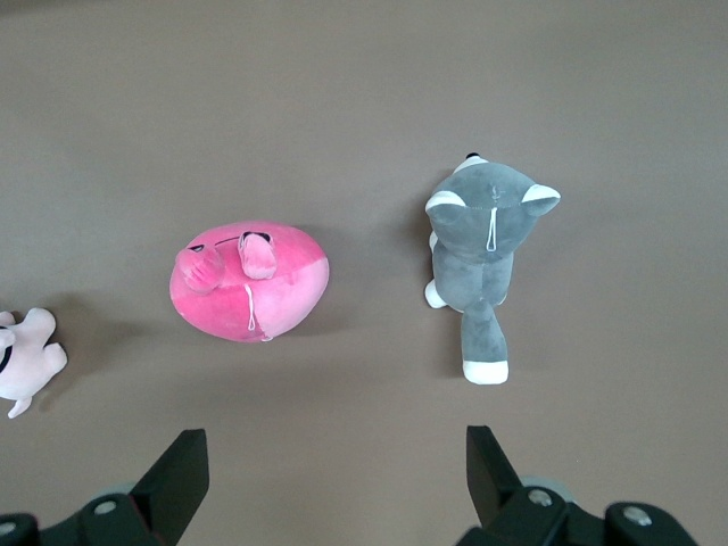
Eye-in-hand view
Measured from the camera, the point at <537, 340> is 620 mm away.
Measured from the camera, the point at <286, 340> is 624 mm away.
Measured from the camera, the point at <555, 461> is 631 mm away.
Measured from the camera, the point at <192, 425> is 633 mm away.
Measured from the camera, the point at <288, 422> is 631 mm away.
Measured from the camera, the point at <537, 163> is 605 mm away.
